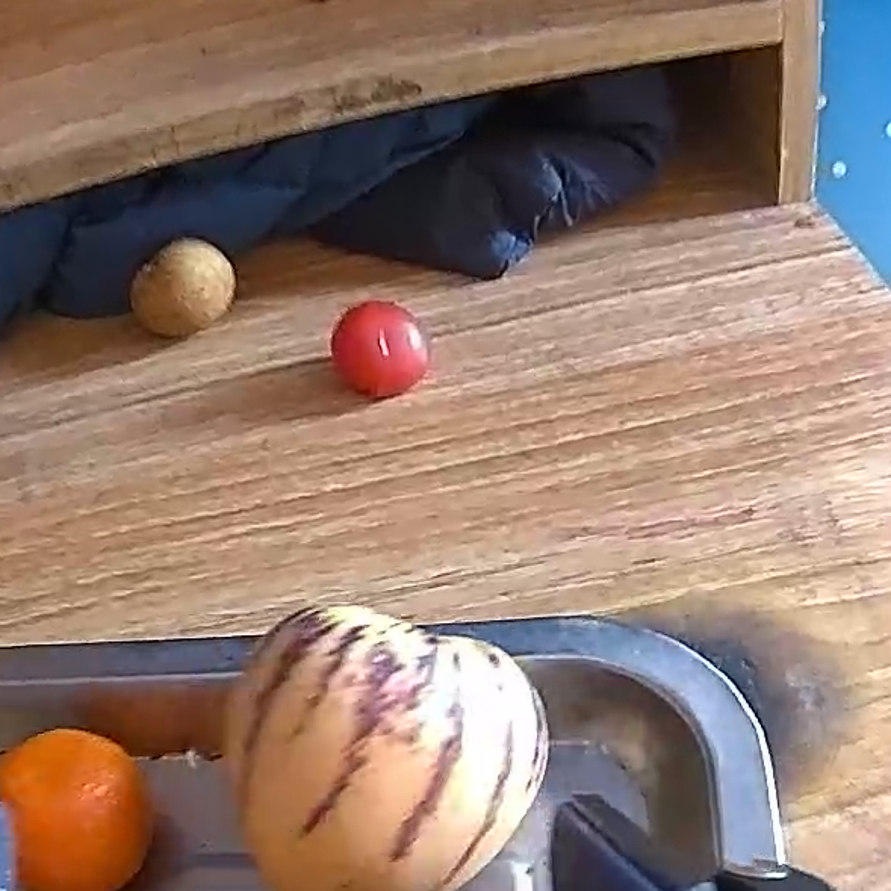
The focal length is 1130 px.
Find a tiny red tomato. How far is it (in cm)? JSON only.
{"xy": [381, 344], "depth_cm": 28.0}
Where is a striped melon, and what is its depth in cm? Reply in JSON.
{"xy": [381, 746], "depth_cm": 17.0}
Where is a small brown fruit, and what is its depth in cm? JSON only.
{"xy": [188, 289], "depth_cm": 31.0}
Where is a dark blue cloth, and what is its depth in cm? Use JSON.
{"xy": [457, 186], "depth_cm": 30.6}
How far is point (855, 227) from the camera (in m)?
0.428
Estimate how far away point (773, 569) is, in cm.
22.4
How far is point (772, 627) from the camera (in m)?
0.216
